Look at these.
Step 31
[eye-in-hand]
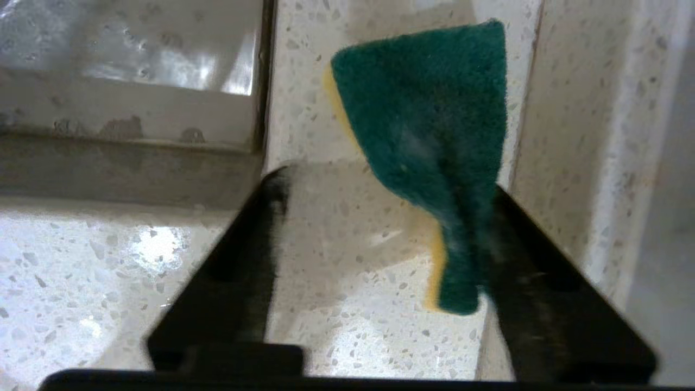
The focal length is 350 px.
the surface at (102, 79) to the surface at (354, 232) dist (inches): 11.6
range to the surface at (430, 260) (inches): 5.8
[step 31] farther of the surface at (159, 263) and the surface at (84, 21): surface at (84, 21)
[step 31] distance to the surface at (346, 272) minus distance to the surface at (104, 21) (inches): -6.2
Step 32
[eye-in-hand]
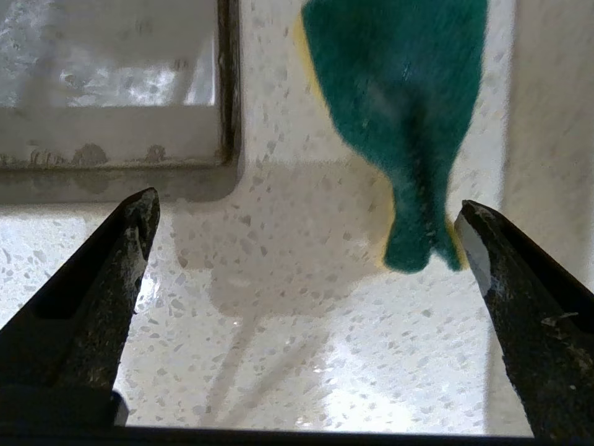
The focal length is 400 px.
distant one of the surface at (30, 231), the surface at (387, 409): surface at (387, 409)
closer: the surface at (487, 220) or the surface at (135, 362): surface at (487, 220)
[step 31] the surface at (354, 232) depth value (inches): 5.5
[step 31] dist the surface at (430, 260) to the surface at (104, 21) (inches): 13.1
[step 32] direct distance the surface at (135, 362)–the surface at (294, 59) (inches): 5.1
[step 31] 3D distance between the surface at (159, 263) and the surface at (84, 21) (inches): 11.2
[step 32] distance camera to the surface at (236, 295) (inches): 6.0
